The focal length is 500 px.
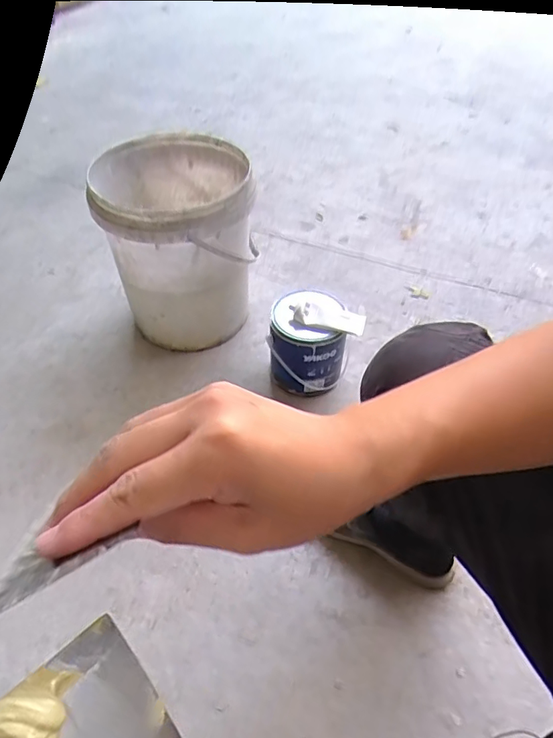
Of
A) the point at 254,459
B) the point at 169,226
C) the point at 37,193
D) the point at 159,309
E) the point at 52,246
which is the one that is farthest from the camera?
the point at 37,193

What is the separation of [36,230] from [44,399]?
61.6 centimetres

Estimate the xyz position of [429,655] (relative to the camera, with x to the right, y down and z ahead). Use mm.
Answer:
(213, 399, 703)

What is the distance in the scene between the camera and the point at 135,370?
1.060m

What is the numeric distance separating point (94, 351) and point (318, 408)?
49.4 cm

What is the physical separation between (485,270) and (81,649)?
4.352 feet

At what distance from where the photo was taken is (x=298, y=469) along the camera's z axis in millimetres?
221

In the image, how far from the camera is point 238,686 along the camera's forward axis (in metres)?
0.668

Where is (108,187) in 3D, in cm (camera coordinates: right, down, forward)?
(-35.0, -37.8, 104.9)

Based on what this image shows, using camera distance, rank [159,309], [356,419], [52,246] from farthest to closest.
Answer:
[52,246] → [159,309] → [356,419]

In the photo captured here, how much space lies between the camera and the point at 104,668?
0.738ft

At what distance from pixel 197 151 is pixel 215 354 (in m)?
0.426

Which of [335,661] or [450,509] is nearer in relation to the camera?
[450,509]

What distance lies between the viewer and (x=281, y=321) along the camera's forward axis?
93.7 centimetres

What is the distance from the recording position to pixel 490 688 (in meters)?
0.675

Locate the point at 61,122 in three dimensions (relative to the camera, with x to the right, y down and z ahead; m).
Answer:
(-0.761, -0.870, 1.783)

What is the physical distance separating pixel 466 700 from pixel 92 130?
1.922 metres

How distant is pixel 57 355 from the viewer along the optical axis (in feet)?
3.533

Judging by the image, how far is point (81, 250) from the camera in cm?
130.8

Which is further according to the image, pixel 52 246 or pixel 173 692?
pixel 52 246

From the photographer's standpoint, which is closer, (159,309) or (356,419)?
(356,419)

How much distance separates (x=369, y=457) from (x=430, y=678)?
1.979ft

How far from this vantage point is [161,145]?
104.4cm
